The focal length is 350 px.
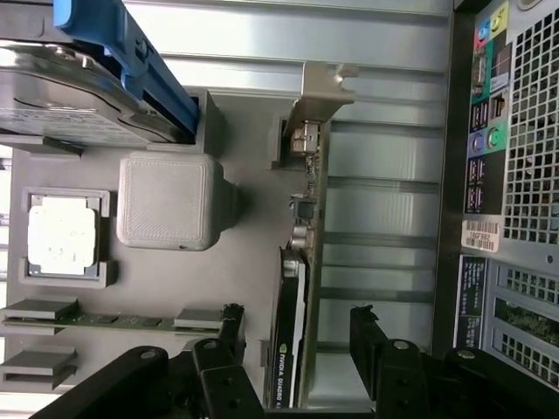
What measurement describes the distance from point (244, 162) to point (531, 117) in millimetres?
167

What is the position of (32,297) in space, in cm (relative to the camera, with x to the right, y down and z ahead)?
(-17.1, 5.8, 23.7)

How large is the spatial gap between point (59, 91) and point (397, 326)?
0.24 meters

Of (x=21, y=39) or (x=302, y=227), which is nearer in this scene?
(x=21, y=39)

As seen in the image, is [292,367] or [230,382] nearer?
[230,382]

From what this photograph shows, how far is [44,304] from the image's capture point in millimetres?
228

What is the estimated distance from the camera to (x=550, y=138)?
6.31 inches

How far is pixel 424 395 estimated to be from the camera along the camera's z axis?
7.8 centimetres

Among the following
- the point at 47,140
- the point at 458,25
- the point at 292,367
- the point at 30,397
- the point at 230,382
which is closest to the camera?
the point at 230,382

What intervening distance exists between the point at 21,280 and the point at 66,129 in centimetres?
11.7

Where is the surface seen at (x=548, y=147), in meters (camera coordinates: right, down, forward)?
(0.129, -0.032, 0.163)

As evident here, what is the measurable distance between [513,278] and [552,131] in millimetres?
92

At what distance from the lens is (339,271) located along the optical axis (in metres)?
0.25

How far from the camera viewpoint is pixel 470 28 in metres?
0.23

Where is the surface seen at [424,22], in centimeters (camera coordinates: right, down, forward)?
(10.4, -13.6, 24.1)

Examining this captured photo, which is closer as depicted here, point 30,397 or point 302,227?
point 302,227

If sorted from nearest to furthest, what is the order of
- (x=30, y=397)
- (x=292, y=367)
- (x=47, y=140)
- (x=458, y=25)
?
(x=292, y=367) < (x=47, y=140) < (x=458, y=25) < (x=30, y=397)

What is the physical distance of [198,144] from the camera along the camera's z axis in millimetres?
197

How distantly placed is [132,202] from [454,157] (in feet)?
0.69

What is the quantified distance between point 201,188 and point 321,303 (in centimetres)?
17.5

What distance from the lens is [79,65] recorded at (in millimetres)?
97

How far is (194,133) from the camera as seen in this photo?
7.77 inches

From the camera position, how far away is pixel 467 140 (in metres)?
0.23
